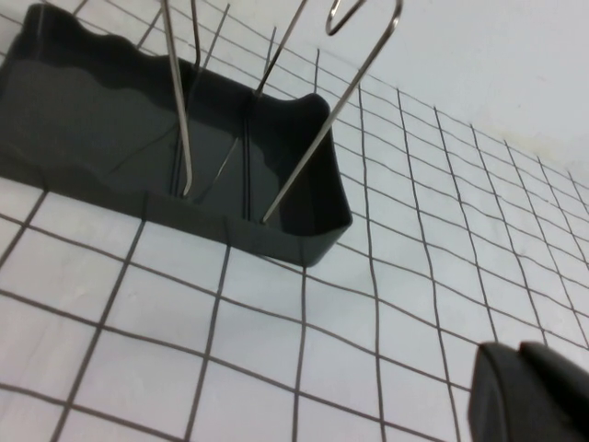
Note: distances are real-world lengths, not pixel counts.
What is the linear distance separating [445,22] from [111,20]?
0.975ft

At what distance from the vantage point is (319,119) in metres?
0.408

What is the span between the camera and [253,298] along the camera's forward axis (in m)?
0.313

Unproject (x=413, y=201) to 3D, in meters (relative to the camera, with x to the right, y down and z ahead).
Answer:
(0.101, -0.027, 0.467)

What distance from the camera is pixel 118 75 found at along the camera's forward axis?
1.259 ft

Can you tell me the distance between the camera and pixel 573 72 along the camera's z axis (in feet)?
1.818

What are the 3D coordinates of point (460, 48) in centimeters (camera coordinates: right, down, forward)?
(16.1, -17.8, 54.1)

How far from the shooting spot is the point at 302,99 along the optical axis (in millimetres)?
413

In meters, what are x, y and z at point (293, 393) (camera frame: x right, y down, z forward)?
(0.000, 0.082, 0.285)

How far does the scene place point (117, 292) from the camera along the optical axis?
274 millimetres

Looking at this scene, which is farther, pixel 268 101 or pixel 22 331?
pixel 268 101

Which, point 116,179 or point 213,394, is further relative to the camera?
point 116,179

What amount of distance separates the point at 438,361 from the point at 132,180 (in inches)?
8.60

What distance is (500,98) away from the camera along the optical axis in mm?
581

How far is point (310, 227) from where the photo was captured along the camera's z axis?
37.2 centimetres

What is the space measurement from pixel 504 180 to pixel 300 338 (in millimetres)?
360

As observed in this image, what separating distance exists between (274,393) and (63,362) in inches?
3.95

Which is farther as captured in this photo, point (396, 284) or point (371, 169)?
point (371, 169)

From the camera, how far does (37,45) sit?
14.12 inches

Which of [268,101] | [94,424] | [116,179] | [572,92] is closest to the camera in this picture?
[94,424]

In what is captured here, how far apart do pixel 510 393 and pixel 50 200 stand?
0.258m

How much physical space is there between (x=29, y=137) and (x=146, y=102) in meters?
0.090

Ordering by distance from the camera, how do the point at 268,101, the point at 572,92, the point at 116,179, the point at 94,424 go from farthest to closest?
the point at 572,92 → the point at 268,101 → the point at 116,179 → the point at 94,424
